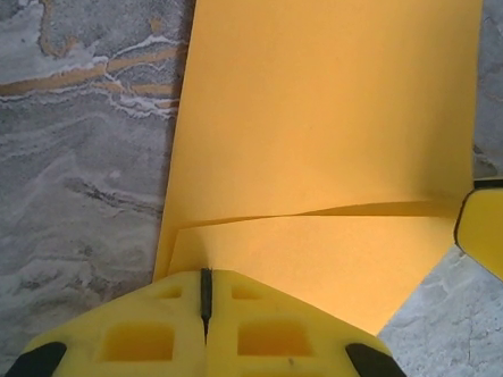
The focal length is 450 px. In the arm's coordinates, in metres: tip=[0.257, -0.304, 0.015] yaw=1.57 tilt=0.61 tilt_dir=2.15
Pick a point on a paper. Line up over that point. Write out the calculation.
Paper: at (330, 81)
Going straight down, the gripper lands at: (201, 295)
Error right in the image: about 0.033 m
Error up in the image: about 0.045 m
Image right, in the arm's axes = (cos(yaw), sin(yaw)) = (cos(1.57), sin(1.57)) = (0.001, 1.000)
Image up, in the arm's axes = (-sin(yaw), cos(yaw)) = (-1.000, 0.001)
Move = error right * image right + error up * image up = 0.033 * (0.001, 1.000) + 0.045 * (-1.000, 0.001) = (-0.045, 0.033) m
Goal = tip + move = (0.257, -0.304) + (-0.045, 0.033) = (0.212, -0.271) m
Distance to move = sqrt((-0.045)^2 + 0.033^2) = 0.056 m
Already lined up (within 0.02 m)? 0.056 >= 0.02, so no
